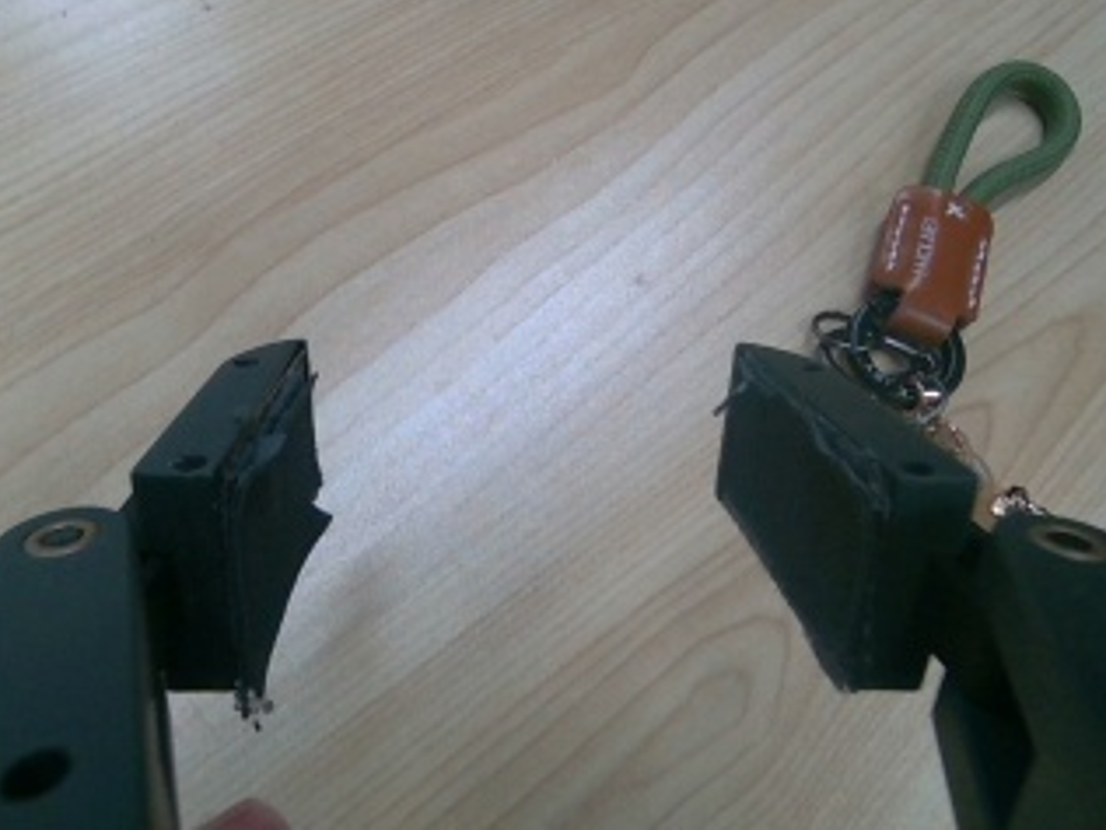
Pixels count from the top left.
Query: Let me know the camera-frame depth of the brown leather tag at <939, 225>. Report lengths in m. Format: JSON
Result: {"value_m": 0.182}
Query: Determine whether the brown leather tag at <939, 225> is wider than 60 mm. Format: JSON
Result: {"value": false}
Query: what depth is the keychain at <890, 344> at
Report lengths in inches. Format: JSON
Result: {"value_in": 7.0}
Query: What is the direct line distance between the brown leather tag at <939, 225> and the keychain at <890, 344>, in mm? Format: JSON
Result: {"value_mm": 33}
